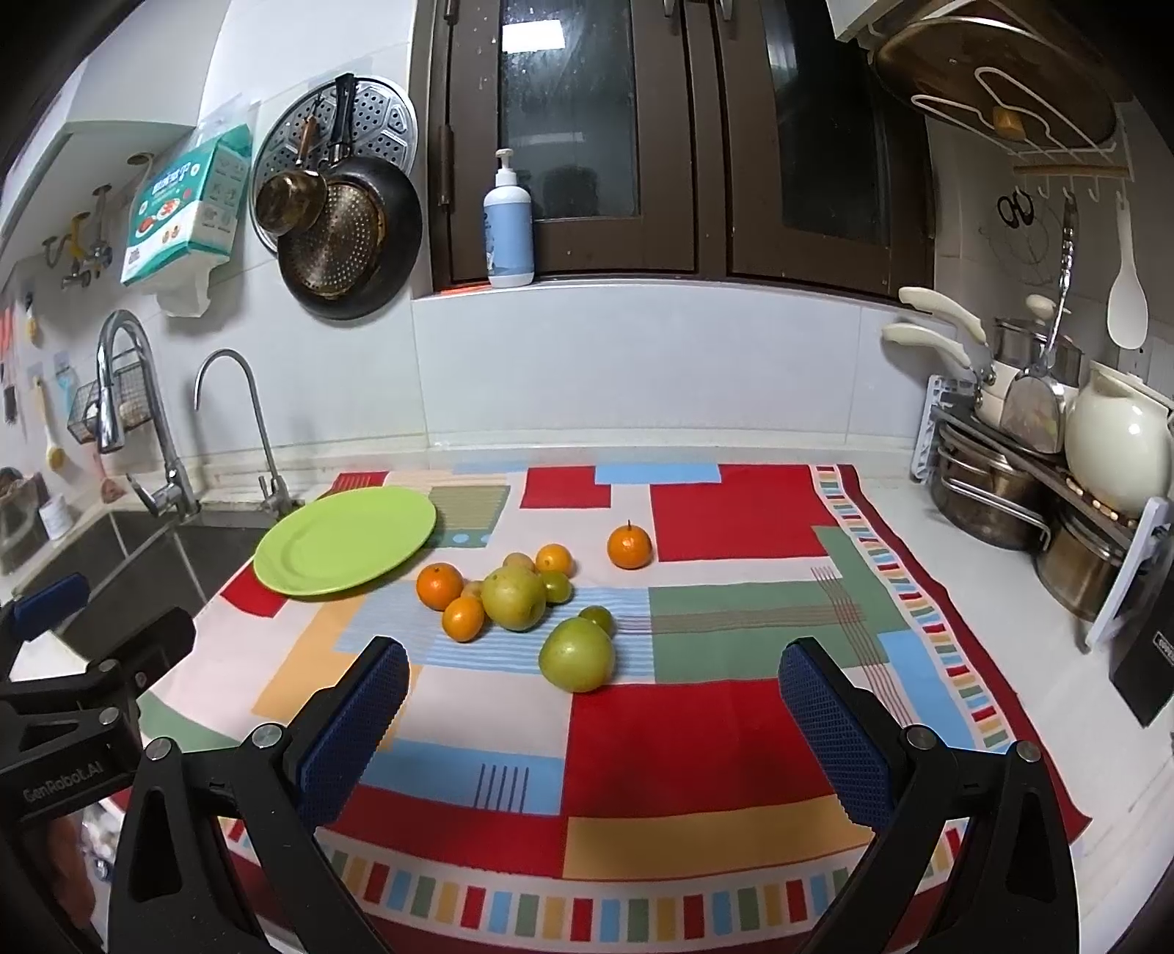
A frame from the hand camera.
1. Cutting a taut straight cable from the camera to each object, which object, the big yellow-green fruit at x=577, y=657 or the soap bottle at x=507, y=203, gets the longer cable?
the soap bottle
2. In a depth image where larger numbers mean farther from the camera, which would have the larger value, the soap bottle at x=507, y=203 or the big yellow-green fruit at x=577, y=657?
the soap bottle
